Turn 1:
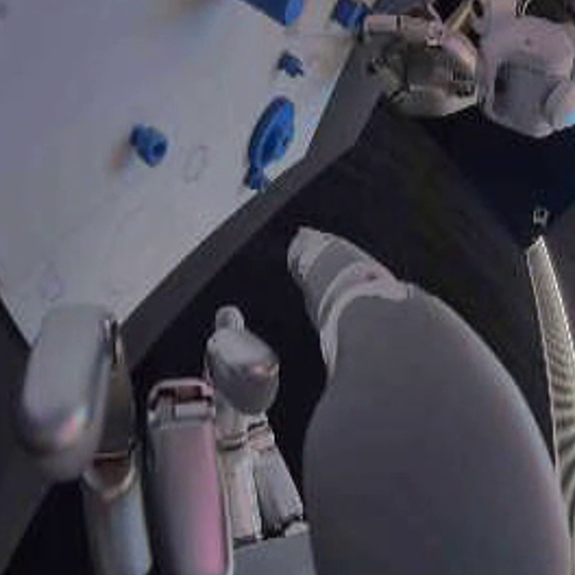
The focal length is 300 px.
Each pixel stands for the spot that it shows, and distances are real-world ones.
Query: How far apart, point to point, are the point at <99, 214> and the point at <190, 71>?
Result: 77mm
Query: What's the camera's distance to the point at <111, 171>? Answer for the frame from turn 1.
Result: 132mm
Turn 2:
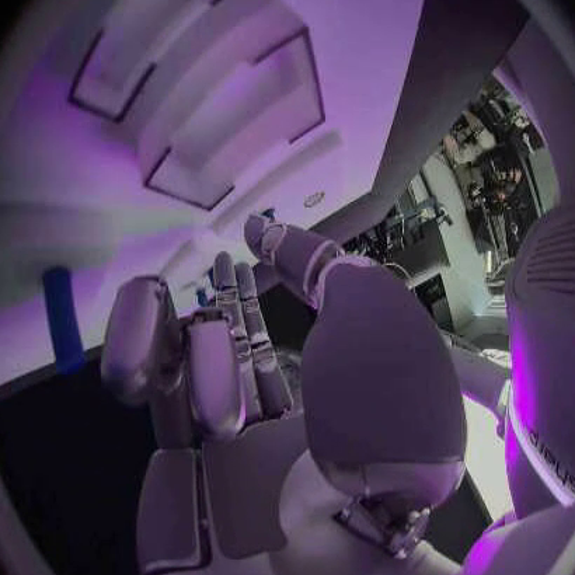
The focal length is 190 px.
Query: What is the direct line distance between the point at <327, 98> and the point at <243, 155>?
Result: 53mm
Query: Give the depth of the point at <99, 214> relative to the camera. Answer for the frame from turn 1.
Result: 140mm
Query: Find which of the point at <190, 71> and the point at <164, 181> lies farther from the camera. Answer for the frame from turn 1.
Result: The point at <164, 181>
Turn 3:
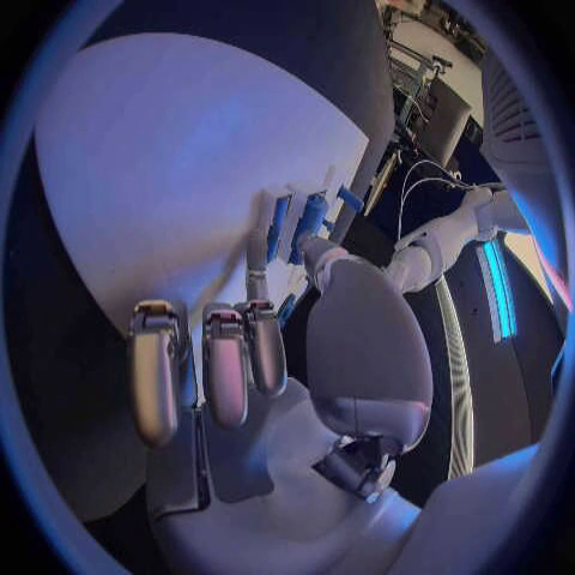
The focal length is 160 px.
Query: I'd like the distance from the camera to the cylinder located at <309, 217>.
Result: 133mm
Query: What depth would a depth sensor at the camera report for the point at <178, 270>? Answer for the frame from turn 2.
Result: 170mm
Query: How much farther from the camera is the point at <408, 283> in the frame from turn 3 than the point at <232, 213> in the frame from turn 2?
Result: 151mm
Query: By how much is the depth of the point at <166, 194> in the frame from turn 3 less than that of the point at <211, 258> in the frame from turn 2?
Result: 128mm
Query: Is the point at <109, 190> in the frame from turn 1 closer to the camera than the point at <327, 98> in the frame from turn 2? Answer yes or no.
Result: No
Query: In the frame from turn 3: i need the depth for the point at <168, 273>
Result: 77mm
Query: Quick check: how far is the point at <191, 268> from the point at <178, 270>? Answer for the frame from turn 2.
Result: 14mm
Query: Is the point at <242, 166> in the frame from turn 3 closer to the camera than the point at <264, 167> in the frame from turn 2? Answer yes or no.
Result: Yes
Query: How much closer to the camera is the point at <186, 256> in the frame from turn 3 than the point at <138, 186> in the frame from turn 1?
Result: 75mm
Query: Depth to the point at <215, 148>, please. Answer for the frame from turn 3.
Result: 63mm
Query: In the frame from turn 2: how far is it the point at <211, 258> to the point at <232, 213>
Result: 63mm
